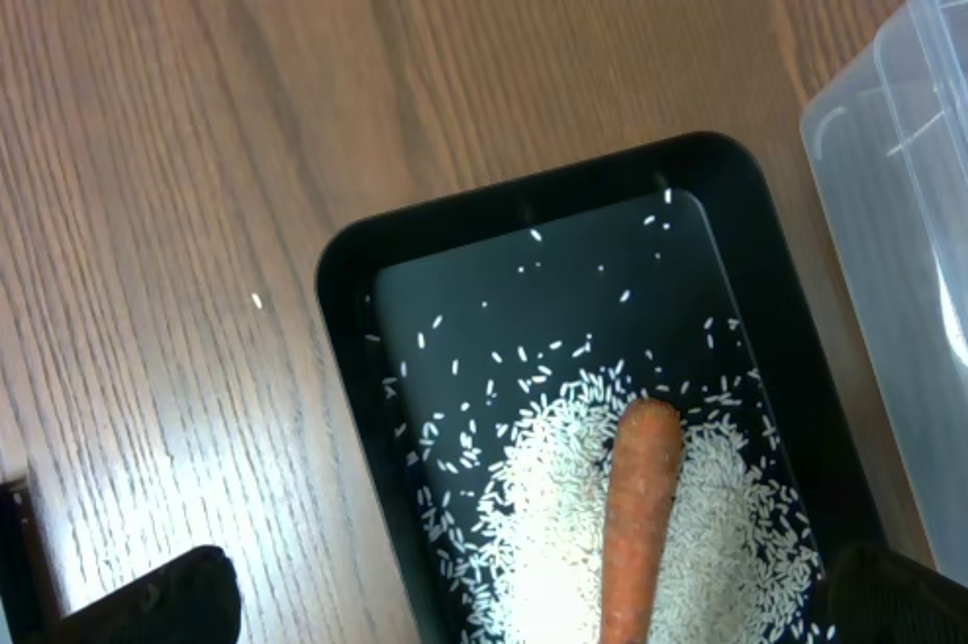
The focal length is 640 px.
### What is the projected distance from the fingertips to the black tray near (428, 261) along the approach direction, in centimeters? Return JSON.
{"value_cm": 19.9}

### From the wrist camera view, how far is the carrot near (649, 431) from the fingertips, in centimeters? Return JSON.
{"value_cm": 17.1}

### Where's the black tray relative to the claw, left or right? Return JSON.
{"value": "left"}

